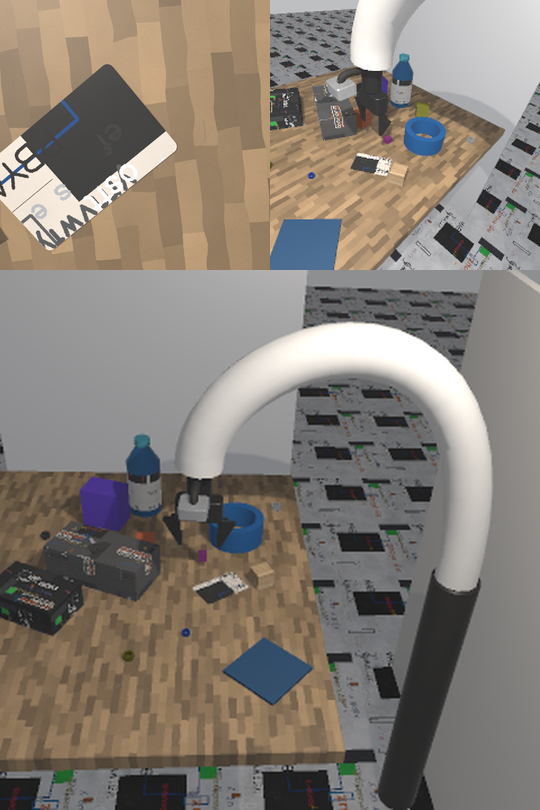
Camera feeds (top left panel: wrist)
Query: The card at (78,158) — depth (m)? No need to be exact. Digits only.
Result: 0.18
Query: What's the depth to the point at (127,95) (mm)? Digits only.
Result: 174
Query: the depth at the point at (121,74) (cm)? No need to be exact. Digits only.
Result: 17
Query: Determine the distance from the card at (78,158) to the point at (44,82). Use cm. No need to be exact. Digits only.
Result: 4
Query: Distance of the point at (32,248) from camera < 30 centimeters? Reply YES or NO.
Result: YES
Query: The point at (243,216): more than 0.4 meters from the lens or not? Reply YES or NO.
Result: NO
